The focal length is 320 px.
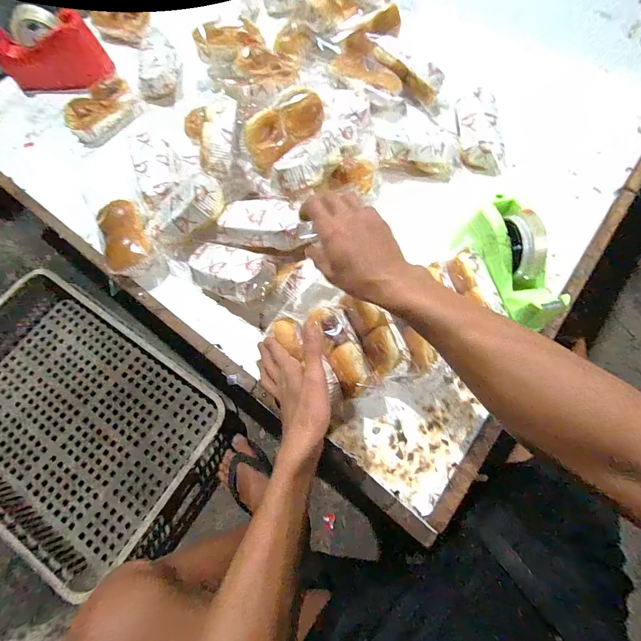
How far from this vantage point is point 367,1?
64.9 cm

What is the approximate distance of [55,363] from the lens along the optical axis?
2.484 feet

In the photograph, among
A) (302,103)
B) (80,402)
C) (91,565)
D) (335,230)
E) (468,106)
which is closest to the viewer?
(335,230)

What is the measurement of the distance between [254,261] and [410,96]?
0.48m

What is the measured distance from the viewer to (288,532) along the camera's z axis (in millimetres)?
272

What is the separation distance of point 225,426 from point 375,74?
76.7cm

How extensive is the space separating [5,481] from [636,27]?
5.358ft

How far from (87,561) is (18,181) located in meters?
0.73

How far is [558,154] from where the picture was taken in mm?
578

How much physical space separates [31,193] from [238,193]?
1.216ft

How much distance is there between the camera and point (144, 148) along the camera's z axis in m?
0.55

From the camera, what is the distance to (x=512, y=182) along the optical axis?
0.56 m

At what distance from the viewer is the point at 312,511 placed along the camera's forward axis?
2.143 ft

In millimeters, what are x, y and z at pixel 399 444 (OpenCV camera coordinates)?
(106, 167, 426)

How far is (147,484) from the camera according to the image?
678 mm

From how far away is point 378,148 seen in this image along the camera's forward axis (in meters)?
0.53

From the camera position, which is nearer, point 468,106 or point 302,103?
point 302,103

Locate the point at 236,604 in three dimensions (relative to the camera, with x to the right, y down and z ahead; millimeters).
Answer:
(-64, 217, 241)

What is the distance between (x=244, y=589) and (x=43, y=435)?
72.1 centimetres

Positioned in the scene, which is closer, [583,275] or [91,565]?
[583,275]

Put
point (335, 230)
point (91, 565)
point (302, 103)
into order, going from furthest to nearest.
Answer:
point (91, 565) > point (302, 103) > point (335, 230)

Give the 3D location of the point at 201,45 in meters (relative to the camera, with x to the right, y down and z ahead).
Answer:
(-0.230, -0.532, 0.610)

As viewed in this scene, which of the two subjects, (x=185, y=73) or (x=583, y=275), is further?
(x=185, y=73)
